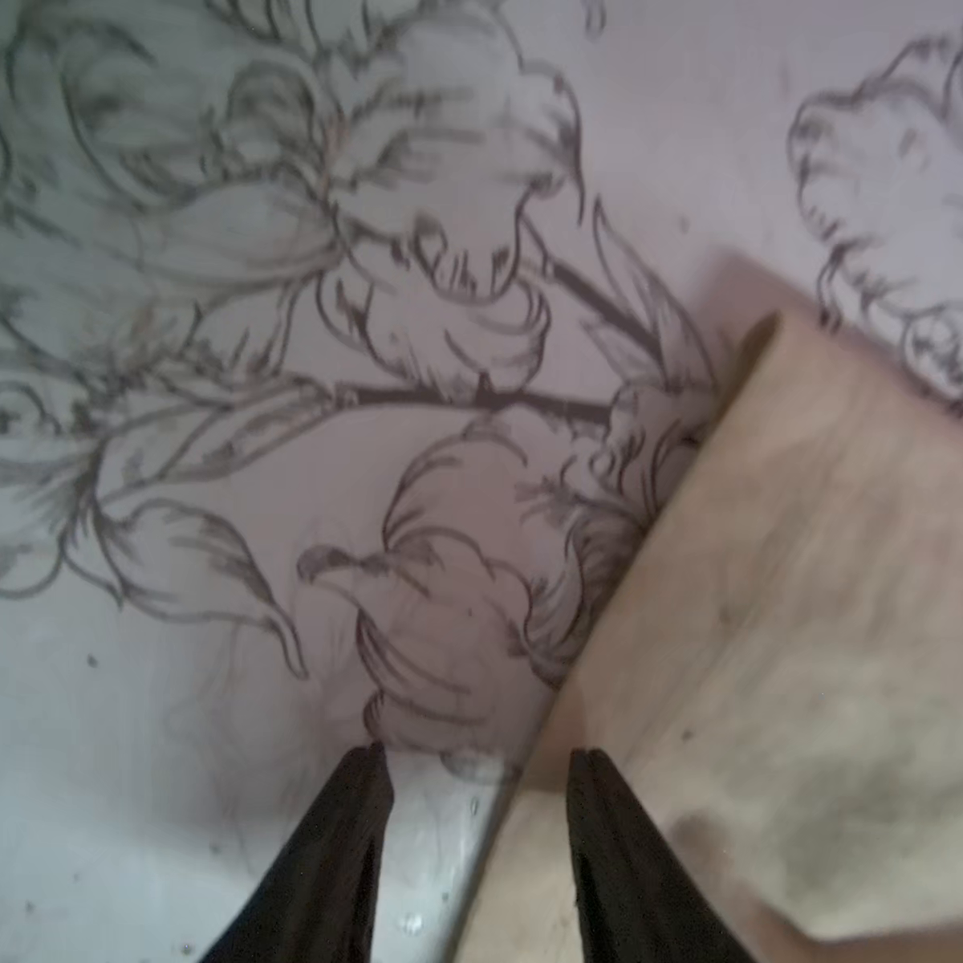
**Question:** what sideways move puts the gripper in line with the beige cloth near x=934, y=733?
**Answer:** Right 8.7 centimeters.

**Question:** The beige cloth is how far from the camera?
**Answer:** 10.3 centimeters.

